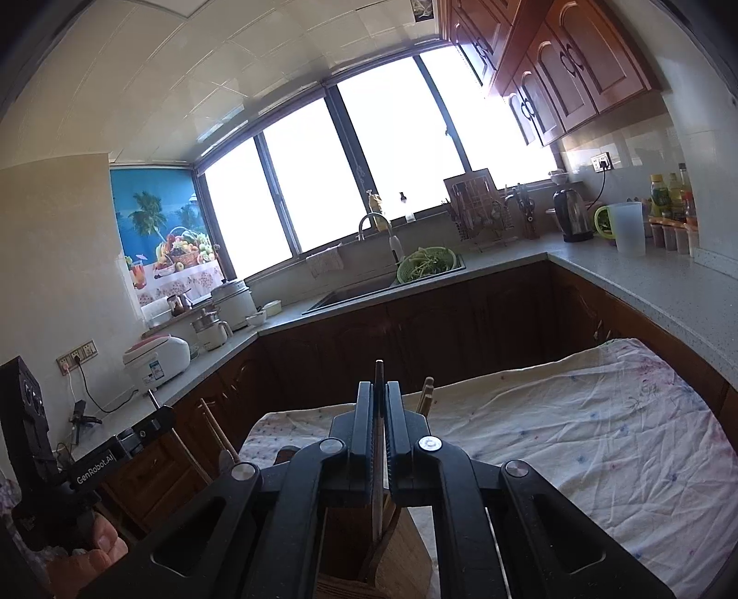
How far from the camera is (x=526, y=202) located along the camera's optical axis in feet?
4.029

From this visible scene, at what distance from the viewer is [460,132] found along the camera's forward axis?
149.7 centimetres

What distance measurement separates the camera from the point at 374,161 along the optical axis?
1694 millimetres

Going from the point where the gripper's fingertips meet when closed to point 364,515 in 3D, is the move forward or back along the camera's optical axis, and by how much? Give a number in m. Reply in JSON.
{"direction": "forward", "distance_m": 0.045}

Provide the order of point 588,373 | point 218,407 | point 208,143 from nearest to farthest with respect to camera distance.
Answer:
point 588,373 → point 218,407 → point 208,143

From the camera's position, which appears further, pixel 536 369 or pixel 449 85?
pixel 449 85

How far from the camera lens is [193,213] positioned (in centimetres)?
188.7

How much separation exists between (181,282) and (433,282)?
1.724 meters

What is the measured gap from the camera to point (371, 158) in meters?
1.691

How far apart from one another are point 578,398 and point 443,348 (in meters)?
0.894

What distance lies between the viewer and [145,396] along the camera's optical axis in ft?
3.072

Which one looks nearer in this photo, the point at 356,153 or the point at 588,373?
the point at 588,373

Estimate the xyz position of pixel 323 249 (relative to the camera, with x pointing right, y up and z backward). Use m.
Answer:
(-0.360, 0.468, -1.924)

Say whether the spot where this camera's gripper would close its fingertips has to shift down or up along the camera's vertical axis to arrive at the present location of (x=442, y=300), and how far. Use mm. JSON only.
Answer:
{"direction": "up", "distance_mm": 103}

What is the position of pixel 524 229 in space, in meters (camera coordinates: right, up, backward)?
(0.785, 0.459, -1.302)

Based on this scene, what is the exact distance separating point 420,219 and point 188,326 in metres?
1.558

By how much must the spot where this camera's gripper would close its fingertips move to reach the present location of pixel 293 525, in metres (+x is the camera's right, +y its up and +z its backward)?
(-0.018, -0.006, 0.085)

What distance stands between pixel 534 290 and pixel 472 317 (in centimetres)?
29.5

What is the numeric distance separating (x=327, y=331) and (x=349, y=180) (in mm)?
1106

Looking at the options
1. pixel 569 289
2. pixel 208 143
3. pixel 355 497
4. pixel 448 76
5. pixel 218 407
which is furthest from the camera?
pixel 208 143

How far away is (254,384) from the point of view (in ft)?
4.310

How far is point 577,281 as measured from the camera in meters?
0.733

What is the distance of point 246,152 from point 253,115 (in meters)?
0.325

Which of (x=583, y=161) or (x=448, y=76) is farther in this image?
(x=448, y=76)

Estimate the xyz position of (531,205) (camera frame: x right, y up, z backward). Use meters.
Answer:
(0.799, 0.567, -1.215)

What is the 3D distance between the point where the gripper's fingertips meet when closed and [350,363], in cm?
124.4

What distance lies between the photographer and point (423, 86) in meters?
1.430
